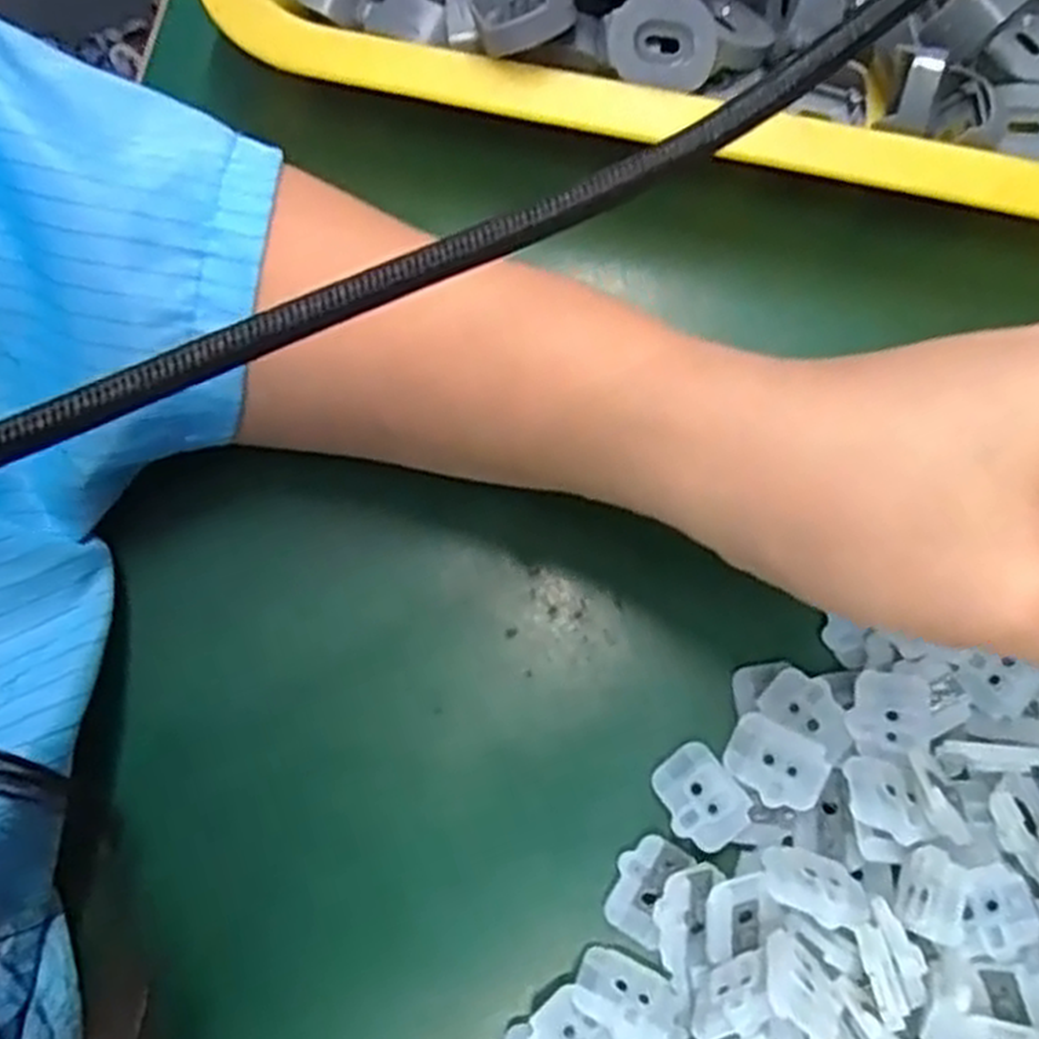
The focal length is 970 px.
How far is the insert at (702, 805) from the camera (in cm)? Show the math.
Edge pixels: (665, 760), (734, 842)
Real size ≈ 2.4 cm
Size in the image = √((734 - 665)² + (842 - 760)²) = 107 px
Depth = focal length × real size / size in the image = 970 × 2.4 / 107 = 21.8 cm
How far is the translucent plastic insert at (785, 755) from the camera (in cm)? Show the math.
Edge pixels: (729, 742), (824, 789)
Real size ≈ 2.4 cm
Size in the image = √((824 - 729)² + (789 - 742)²) = 106 px
Depth = focal length × real size / size in the image = 970 × 2.4 / 106 = 22.0 cm
